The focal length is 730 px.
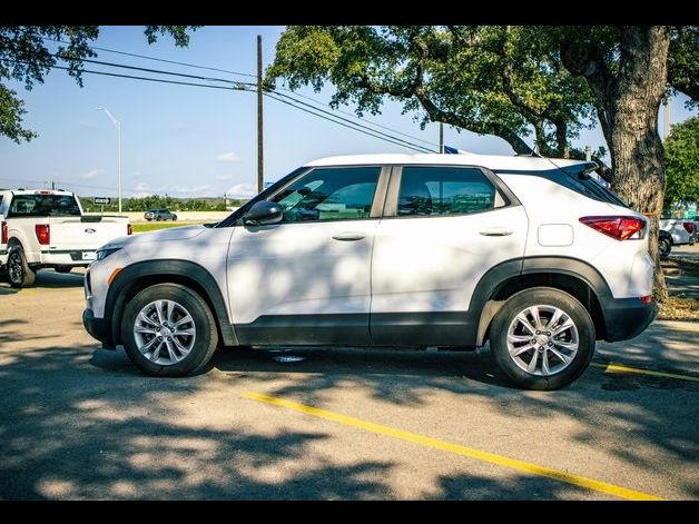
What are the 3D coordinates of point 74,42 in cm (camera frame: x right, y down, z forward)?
(-846, -673, 2243)

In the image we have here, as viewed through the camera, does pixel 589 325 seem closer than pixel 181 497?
No

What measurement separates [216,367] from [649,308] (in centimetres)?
382

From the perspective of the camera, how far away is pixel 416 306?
588 cm

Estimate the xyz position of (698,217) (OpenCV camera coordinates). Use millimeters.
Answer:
(21248, -2711, 44572)

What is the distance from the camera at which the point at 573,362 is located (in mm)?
5769

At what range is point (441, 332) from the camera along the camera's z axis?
19.3 ft

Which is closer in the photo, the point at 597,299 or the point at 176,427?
the point at 176,427

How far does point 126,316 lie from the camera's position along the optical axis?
622 centimetres

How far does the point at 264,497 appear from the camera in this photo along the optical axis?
12.0ft

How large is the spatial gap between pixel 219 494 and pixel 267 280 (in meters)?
2.52

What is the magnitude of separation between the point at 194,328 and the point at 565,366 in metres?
3.06

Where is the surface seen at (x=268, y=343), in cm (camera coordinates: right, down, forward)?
(-67, 67, 607)

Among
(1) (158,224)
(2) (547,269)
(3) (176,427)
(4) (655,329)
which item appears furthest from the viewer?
(1) (158,224)

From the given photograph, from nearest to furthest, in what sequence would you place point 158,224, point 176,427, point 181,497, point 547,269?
point 181,497 → point 176,427 → point 547,269 → point 158,224

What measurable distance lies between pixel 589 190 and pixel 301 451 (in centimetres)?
324

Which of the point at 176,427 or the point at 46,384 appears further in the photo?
the point at 46,384

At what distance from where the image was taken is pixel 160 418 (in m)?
5.08

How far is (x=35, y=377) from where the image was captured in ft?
20.7

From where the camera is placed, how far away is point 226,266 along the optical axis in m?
6.08

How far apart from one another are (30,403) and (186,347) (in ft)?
4.26

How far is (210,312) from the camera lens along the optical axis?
20.3 feet

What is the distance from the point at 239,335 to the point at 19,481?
243cm
